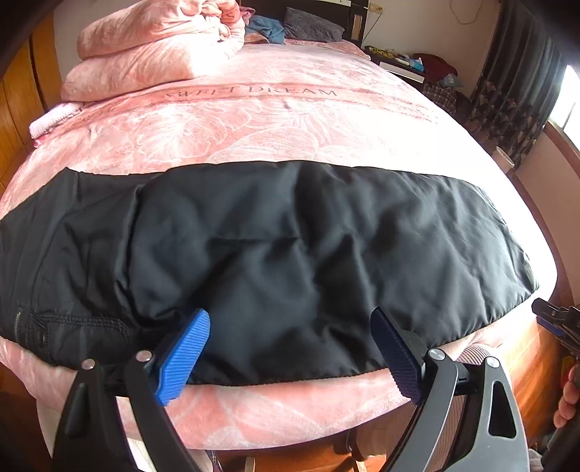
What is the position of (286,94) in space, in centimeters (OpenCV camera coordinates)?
(-0.7, -31.7, 38.4)

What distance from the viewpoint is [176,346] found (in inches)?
3.01

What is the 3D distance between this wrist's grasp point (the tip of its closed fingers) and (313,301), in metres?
0.02

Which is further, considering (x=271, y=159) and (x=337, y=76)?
(x=337, y=76)

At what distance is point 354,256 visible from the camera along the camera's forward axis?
0.17m

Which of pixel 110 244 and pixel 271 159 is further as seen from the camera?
pixel 271 159

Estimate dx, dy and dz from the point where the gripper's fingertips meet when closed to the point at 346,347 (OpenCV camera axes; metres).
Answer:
(0.038, 0.032, 0.003)

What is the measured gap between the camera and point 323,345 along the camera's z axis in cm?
13.2

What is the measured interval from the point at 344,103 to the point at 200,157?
1.070ft

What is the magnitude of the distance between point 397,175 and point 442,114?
64.2 cm

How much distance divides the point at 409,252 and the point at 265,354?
0.14 meters

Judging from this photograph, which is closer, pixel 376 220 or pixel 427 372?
pixel 427 372

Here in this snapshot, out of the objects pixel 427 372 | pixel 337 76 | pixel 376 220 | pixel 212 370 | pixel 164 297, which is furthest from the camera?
pixel 337 76

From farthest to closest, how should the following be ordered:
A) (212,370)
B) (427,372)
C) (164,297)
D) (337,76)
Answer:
(337,76) > (164,297) > (212,370) > (427,372)

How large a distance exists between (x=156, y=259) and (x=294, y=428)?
15.6 centimetres

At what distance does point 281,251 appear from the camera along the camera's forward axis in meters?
0.16

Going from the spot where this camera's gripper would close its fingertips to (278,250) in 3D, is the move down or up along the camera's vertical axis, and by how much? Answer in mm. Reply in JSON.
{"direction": "up", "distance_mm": 32}

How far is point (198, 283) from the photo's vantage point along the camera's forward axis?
14.2 cm

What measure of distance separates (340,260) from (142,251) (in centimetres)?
15.0

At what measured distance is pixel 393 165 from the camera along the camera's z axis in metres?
0.28

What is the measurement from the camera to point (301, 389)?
0.414 feet

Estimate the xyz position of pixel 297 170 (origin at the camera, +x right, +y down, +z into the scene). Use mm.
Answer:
(8, -73, 203)

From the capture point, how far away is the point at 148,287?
0.437 ft

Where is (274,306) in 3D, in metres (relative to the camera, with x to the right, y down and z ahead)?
(-0.010, 0.039, 0.143)

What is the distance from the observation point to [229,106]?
341 mm

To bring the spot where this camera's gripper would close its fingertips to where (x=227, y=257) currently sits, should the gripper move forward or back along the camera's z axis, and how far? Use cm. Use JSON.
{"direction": "forward", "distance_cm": 2.1}

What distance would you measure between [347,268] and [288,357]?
0.08 m
